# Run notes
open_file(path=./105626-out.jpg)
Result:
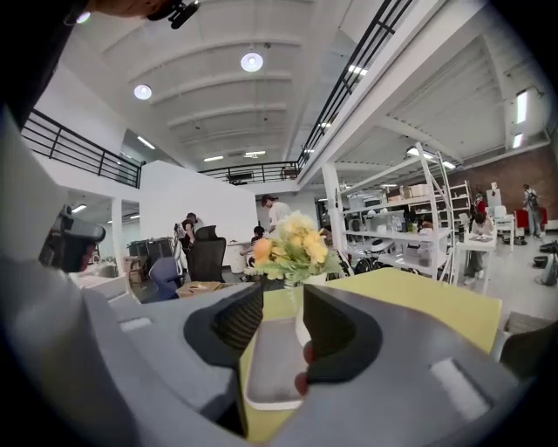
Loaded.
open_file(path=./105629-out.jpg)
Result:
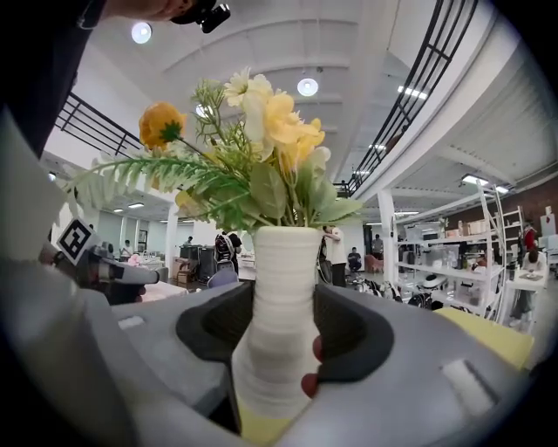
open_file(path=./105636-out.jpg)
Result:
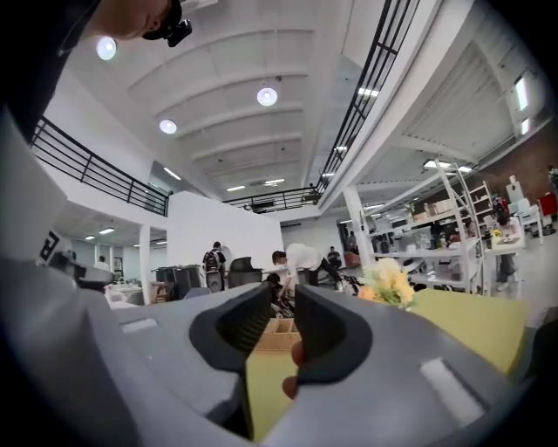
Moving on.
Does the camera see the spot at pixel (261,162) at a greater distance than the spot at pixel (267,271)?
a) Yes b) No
a) Yes
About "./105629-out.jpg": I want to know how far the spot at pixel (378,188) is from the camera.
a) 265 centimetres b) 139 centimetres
a) 265 centimetres
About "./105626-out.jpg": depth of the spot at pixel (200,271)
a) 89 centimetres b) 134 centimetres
b) 134 centimetres
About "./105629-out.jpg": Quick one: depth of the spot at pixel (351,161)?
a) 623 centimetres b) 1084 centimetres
a) 623 centimetres
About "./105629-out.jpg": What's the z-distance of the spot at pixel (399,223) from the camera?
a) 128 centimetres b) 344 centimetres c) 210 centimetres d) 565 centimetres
c) 210 centimetres
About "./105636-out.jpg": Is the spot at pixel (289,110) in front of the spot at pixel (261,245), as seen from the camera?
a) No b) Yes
a) No
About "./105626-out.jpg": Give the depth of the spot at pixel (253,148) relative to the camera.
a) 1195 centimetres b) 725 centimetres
b) 725 centimetres
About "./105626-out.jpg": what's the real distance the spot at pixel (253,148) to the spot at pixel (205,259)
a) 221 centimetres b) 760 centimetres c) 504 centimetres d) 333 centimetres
b) 760 centimetres
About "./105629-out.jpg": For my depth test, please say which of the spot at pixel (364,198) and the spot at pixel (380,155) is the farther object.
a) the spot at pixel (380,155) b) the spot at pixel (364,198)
b) the spot at pixel (364,198)
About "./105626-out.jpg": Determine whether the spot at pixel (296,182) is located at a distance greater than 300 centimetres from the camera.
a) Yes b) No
a) Yes
